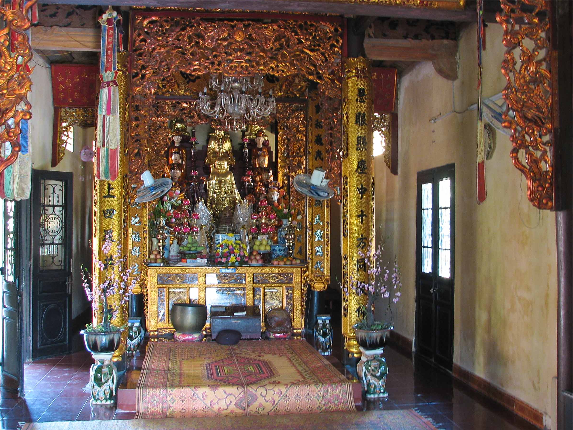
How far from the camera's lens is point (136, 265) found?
23.3 feet

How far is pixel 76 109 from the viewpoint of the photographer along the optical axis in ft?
22.6

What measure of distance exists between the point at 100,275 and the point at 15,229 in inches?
40.3

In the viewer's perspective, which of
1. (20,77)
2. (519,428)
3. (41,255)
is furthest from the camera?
(41,255)

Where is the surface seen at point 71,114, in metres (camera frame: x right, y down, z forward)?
(-2.81, -1.31, 6.90)

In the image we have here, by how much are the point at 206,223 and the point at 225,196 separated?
1.06 meters

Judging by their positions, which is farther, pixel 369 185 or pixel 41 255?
pixel 41 255

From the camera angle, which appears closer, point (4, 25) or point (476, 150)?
point (4, 25)

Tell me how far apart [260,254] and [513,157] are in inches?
195

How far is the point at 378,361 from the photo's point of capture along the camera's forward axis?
485 cm

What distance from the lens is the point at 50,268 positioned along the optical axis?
6.67 m

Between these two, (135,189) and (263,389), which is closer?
(263,389)

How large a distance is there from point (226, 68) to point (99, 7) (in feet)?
4.46

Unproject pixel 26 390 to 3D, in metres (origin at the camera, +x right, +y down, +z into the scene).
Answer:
(-2.48, 1.67, 5.01)

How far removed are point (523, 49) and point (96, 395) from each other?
4180 millimetres

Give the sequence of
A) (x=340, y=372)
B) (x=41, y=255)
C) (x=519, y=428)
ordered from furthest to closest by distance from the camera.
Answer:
(x=41, y=255) > (x=340, y=372) > (x=519, y=428)

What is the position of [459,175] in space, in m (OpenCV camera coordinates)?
(1.84, -0.42, 5.65)

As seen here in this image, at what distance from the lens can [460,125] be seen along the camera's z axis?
18.6 feet

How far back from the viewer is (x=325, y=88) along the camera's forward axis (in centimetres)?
558

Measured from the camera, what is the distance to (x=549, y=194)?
2.95m

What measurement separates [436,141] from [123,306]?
3938mm

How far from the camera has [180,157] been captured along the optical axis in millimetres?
9125

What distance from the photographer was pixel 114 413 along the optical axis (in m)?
4.35
